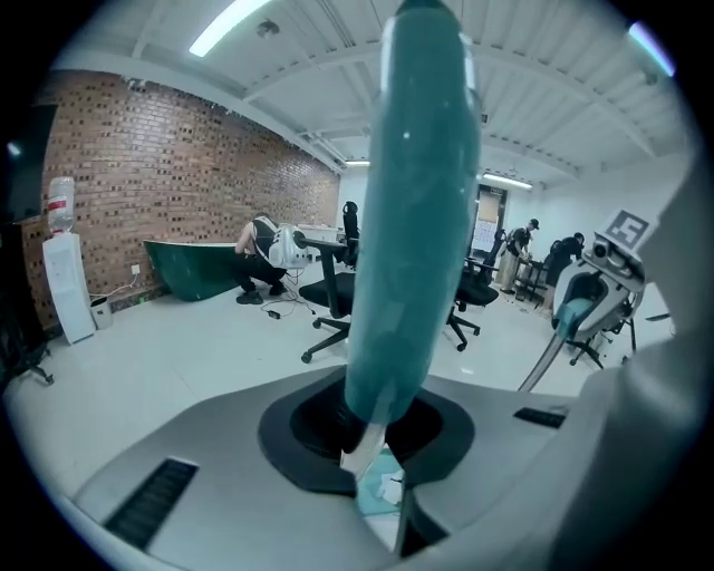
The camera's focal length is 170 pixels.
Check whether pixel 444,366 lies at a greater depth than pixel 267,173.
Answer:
no
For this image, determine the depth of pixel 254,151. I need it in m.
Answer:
2.0m
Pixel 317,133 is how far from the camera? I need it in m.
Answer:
2.5m
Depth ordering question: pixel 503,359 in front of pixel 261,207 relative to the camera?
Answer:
yes
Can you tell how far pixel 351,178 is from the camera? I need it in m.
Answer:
4.6m
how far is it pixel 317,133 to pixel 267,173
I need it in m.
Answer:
1.3m
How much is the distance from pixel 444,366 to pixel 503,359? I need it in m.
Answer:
0.6m
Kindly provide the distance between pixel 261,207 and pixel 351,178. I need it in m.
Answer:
3.1m
